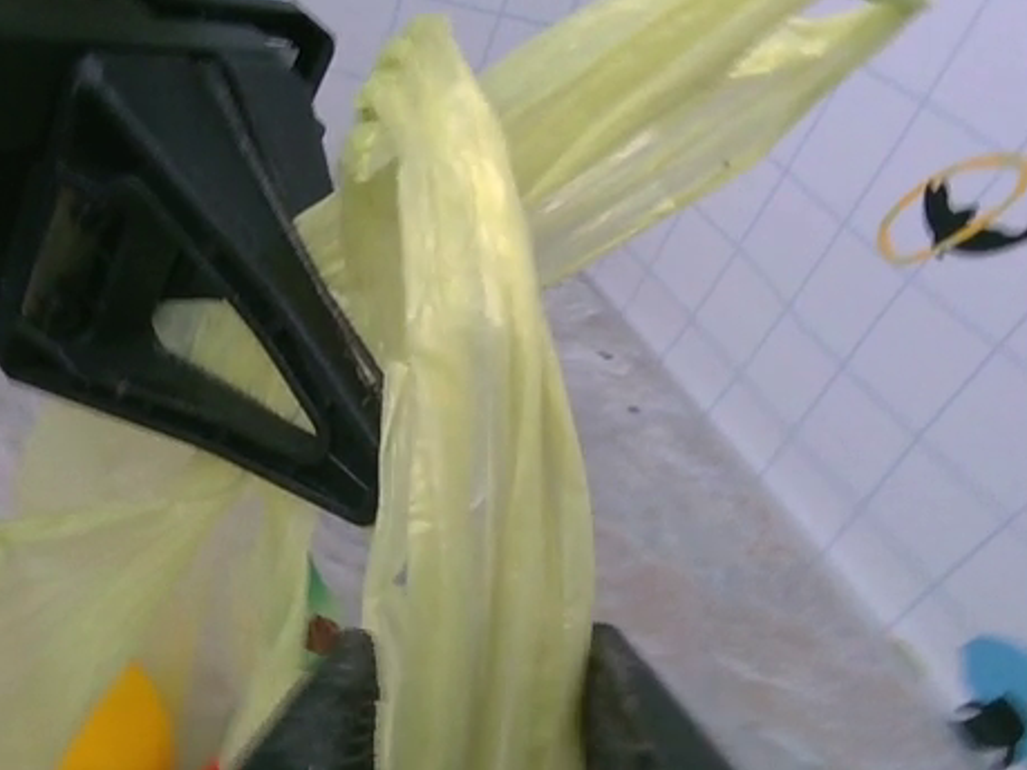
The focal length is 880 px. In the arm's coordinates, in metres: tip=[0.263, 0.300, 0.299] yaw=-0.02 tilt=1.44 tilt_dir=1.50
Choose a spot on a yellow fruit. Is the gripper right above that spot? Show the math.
Yellow fruit: pixel (106, 759)
Spot straight below the gripper: (479, 674)
Error right in the image: about -0.053 m
Error up in the image: about 0.115 m (measured in the arm's xy plane; from this camera angle, the point appears below the landing spot)
Image right, in the arm's axes = (cos(yaw), sin(yaw)) = (cos(-0.02), sin(-0.02)) = (1.000, -0.020)
Image up, in the arm's axes = (-sin(yaw), cos(yaw)) = (0.020, 1.000)
Move = error right * image right + error up * image up = -0.053 * (1.000, -0.020) + 0.115 * (0.020, 1.000) = (-0.051, 0.116) m
Target = tip + move = (0.263, 0.300) + (-0.051, 0.116) = (0.212, 0.416) m
Length of the move = sqrt((-0.051)^2 + 0.116^2) = 0.127 m
Lined up (within 0.02 m)? 0.127 >= 0.02, so no
